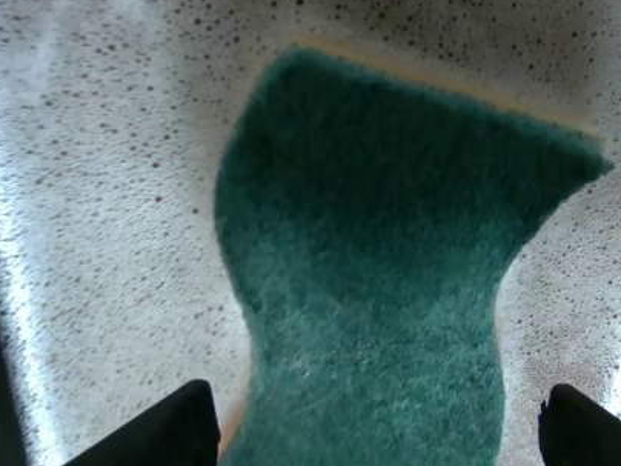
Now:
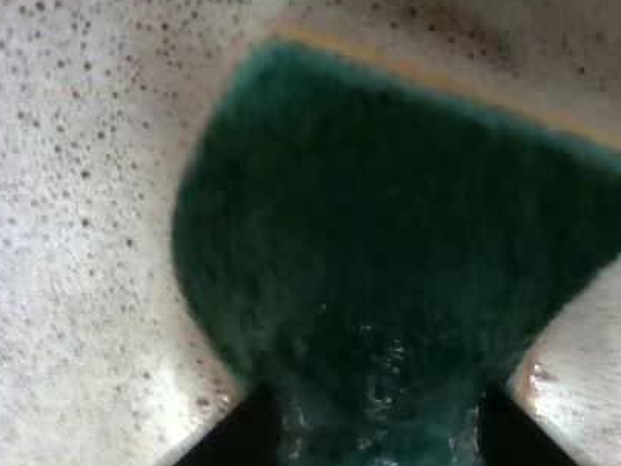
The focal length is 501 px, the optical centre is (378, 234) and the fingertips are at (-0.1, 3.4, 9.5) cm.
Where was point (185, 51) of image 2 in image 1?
[224, 69]
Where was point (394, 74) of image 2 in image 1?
[382, 71]
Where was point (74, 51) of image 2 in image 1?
[139, 78]
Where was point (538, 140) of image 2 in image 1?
[489, 117]
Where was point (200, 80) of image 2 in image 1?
[236, 88]
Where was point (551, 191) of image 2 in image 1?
[501, 155]
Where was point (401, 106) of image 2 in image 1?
[387, 94]
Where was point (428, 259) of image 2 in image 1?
[409, 209]
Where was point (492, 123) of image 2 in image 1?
[453, 105]
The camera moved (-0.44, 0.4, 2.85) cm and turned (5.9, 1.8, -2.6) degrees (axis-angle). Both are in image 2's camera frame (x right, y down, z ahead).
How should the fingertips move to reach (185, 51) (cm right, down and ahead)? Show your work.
Match in image 1: (224, 69)
Lens distortion: small
With the camera's turn undone = (224, 69) rotated by (-5.9, -1.8, 2.6) degrees = (218, 116)
Parallax in y = 116 - 51 = 65 px
Pixels from centre = 116 - 234 = -118 px
Depth = (focal length × move down - pixels from centre × move ahead) / parallax = (501 × 0.4 - (-118) × 2.85) / 65 = (200.4 - (-336.3)) / 65 = 536.7 / 65 = 8.3 cm
Right of the camera = (x - centre x) × depth / focal length = (185 - 378) × 8.3 / 501 = -3.2 cm
Down from the camera = (y - centre y) × depth / focal length = (51 - 234) × 8.3 / 501 = -3.0 cm
Offset = (right, down, depth) - fingertips = (-3.2, -3.0, 8.3) - (-0.1, 3.4, 9.5) = (-3.1, -6.4, -1.2) cm
Is that point where the fingertips would close? no
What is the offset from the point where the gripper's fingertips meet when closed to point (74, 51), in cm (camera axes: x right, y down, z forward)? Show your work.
Match in image 1: (139, 78)
Lens distortion: small
With the camera's turn undone = (139, 78) rotated by (-5.9, -1.8, 2.6) degrees = (132, 120)
Parallax in y = 120 - 51 = 69 px
Pixels from centre = 120 - 234 = -114 px
Depth = (focal length × move down - pixels from centre × move ahead) / parallax = (501 × 0.4 - (-114) × 2.85) / 69 = (200.4 - (-324.9)) / 69 = 525.3 / 69 = 7.6 cm
Right of the camera = (x - centre x) × depth / focal length = (74 - 378) × 7.6 / 501 = -4.6 cm
Down from the camera = (y - centre y) × depth / focal length = (51 - 234) × 7.6 / 501 = -2.8 cm
Offset = (right, down, depth) - fingertips = (-4.6, -2.8, 7.6) - (-0.1, 3.4, 9.5) = (-4.5, -6.2, -1.9) cm
Is that point where the fingertips would close? no
